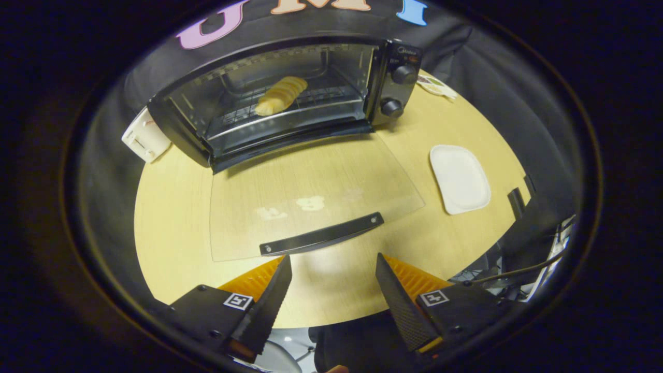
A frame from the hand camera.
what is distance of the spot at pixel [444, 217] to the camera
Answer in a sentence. In this image, the depth of the spot at pixel [444, 217] is roughly 223 millimeters.
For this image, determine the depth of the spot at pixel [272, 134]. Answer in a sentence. The spot at pixel [272, 134] has a depth from the camera of 230 millimeters.
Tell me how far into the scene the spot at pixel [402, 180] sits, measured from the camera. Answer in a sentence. Looking through the camera, the spot at pixel [402, 180] is about 247 millimeters away.
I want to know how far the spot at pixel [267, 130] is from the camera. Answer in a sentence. The estimated depth of the spot at pixel [267, 130] from the camera is 228 millimeters.
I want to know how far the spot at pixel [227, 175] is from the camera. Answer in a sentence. The spot at pixel [227, 175] is at a depth of 245 millimeters.
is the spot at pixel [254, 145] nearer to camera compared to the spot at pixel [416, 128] Yes
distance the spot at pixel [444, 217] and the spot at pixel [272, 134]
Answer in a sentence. Going straight from the spot at pixel [444, 217] to the spot at pixel [272, 134] covers 303 millimeters.
